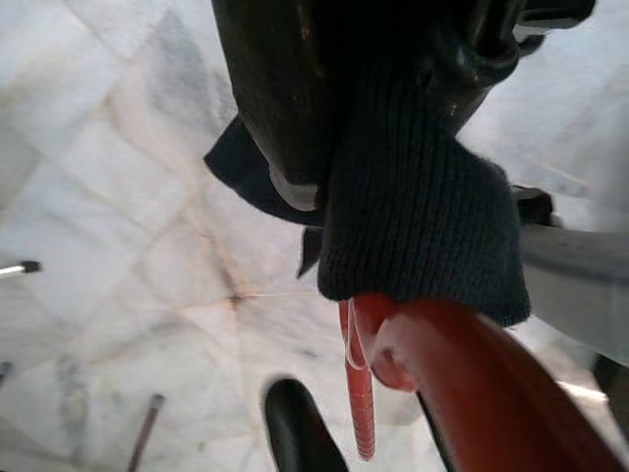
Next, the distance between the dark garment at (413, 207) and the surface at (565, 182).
0.847 meters
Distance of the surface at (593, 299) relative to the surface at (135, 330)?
0.928 meters
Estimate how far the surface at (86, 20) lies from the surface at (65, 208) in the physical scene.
0.390 meters
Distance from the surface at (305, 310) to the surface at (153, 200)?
0.407 meters
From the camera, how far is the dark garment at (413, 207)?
0.058 meters
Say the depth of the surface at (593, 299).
0.239 meters
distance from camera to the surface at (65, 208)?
0.864 meters
